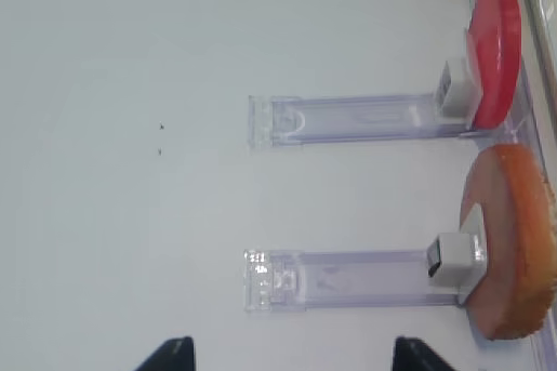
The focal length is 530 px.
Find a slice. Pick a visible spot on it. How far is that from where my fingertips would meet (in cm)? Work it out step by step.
Where the fingertips would meet: at (293, 357), depth: about 12.1 cm
Slice: at (509, 303), depth: about 23.1 cm
Forward = object depth - fingertip depth = 23.1 - 12.1 = 11.0 cm
Right of the fingertips: about 9.5 cm
Down from the fingertips: about 0.1 cm
Straight-line distance = sqrt(forward^2 + right^2 + down^2) = sqrt(11.0^2 + 9.5^2 + 0.1^2) = 14.5 cm
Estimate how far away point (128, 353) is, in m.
0.31
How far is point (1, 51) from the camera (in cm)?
40.7
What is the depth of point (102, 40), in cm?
40.5
